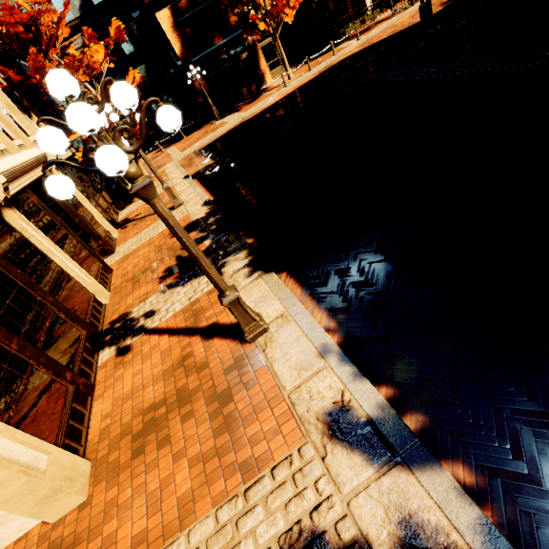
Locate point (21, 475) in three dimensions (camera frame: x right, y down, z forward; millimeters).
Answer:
(-2804, 2228, 3374)

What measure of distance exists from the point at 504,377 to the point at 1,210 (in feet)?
29.1

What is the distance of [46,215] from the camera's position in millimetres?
8054

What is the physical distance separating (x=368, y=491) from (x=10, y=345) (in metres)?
5.12

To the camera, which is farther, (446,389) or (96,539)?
(96,539)

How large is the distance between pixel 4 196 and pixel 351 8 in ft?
98.9

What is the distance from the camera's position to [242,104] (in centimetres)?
2365

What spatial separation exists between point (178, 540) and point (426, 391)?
2.92 meters

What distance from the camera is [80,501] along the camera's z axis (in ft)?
12.7

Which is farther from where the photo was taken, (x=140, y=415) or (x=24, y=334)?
(x=24, y=334)

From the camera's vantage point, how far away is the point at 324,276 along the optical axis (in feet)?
16.9

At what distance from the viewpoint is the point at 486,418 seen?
8.99 feet

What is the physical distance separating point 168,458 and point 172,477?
10.0 inches

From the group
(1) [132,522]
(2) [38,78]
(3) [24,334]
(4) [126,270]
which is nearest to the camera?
(1) [132,522]

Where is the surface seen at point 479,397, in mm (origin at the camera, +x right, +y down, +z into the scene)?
(1963, 1185, 2882)

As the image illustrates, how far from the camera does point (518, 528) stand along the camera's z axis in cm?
218

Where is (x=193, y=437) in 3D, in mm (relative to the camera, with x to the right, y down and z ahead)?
(-1024, 2071, 3856)

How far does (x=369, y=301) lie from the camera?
14.2ft

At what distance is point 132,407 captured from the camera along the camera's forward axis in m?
4.77

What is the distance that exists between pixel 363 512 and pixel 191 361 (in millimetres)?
3224

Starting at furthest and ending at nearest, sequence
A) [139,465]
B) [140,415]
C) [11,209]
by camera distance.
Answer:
1. [11,209]
2. [140,415]
3. [139,465]

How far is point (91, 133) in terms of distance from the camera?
2449mm

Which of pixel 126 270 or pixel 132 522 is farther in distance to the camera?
pixel 126 270
